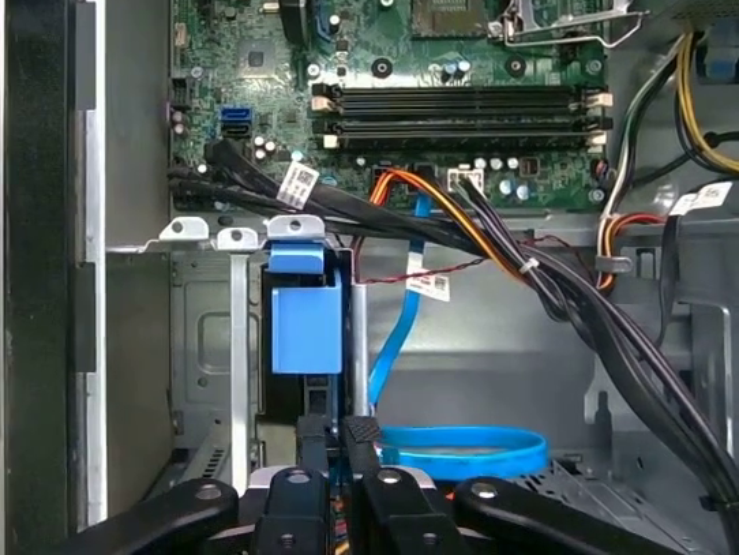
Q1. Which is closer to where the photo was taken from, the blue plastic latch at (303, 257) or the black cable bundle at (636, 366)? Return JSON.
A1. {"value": "blue plastic latch"}

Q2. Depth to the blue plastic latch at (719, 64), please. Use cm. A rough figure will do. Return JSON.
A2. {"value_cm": 31}

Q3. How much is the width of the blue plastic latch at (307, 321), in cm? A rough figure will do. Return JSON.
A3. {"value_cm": 2}

